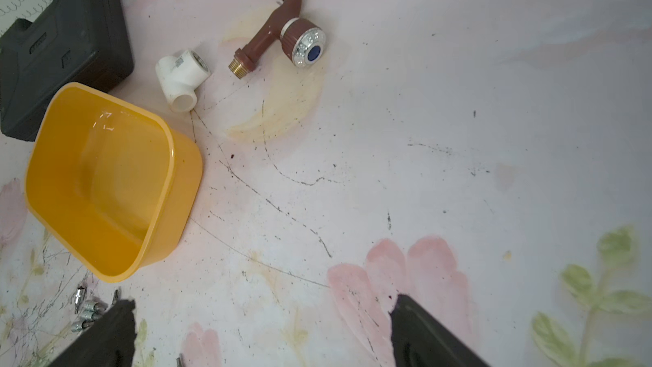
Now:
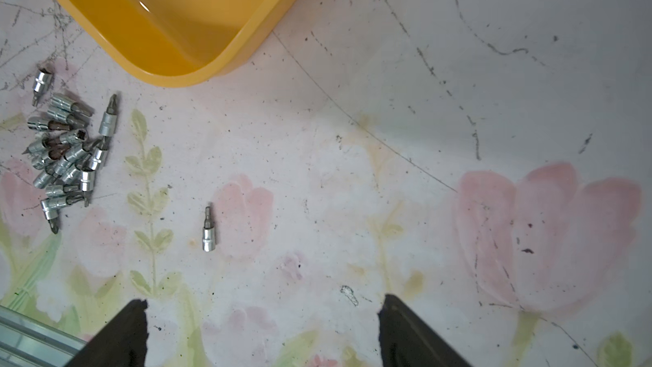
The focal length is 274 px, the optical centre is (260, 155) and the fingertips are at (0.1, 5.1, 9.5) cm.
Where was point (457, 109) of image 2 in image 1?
[302, 227]
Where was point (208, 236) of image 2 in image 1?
out of view
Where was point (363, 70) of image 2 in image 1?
[243, 222]
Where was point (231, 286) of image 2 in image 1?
out of view
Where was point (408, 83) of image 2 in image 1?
[269, 221]
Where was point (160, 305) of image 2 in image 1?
out of view
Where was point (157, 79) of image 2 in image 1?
[113, 278]
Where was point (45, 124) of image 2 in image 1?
[80, 325]
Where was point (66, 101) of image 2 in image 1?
[91, 304]
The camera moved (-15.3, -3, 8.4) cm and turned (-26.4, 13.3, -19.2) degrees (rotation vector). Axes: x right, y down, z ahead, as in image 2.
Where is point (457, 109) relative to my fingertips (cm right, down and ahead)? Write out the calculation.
In image 1: (302, 227)
Lens distortion: small
With the camera's turn undone = (302, 227) rotated by (26.4, -13.3, 19.2) degrees = (234, 99)
Disparity in x = 234 - 457 = -223 px
Pixels from centre = 234 - 260 = -26 px
Depth = (focal length * move right - pixels from centre * move ahead) / disparity = (274 * (-15.3) - (-26) * 8.4) / (-223) = (-4192.2 - (-218.4)) / (-223) = -3973.8 / (-223) = 17.8 cm
Right of the camera ~ 12.8 cm
Down from the camera ~ -2.8 cm
Offset = (right, down, depth) - fingertips = (12.8, -2.8, 17.8) - (0.1, 5.1, 9.5) = (12.7, -7.9, 8.3) cm
Would closing now pinch that exact spot? no
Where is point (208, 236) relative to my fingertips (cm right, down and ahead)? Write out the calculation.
In image 1: out of view, so can't triangulate
Depth ~ 22.2 cm
Right of the camera ~ -4.2 cm
Down from the camera ~ 6.1 cm
Offset = (right, down, depth) - fingertips = (-4.2, 6.1, 22.2) - (0.1, 5.1, 9.5) = (-4.3, 1.0, 12.7) cm
Would closing now pinch that exact spot? no
